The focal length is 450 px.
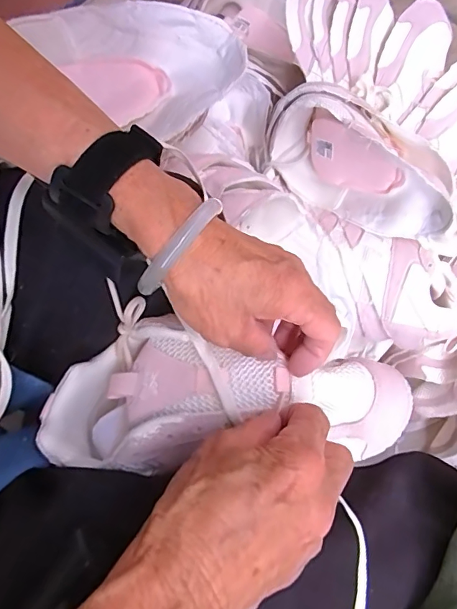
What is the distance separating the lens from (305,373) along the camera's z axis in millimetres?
296

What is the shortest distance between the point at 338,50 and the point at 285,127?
0.137 m

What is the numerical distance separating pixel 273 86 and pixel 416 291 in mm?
332

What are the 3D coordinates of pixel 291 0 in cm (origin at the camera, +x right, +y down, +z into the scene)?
(7.5, -36.9, 48.6)

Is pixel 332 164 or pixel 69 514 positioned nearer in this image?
pixel 69 514

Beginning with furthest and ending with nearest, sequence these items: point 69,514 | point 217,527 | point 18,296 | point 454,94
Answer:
point 454,94, point 18,296, point 69,514, point 217,527

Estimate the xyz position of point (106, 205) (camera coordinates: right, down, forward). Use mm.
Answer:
(-62, -54, 242)

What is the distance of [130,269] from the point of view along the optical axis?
1.048 feet

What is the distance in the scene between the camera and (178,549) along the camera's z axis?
204mm

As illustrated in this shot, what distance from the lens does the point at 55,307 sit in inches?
13.52

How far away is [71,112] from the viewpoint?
23.1cm

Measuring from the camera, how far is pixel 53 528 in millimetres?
265

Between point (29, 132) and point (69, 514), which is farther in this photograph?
point (69, 514)

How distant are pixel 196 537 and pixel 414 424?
1.671ft

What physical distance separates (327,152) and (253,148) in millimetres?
110

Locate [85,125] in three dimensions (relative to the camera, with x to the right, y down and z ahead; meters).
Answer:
(-0.072, -0.094, 0.232)

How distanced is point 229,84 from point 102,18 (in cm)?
14.5

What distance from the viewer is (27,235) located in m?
0.320

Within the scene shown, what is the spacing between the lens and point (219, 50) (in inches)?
15.52

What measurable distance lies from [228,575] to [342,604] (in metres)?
0.160

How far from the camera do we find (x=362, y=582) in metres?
0.321

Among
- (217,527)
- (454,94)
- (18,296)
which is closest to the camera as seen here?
(217,527)

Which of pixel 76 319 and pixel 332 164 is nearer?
pixel 76 319
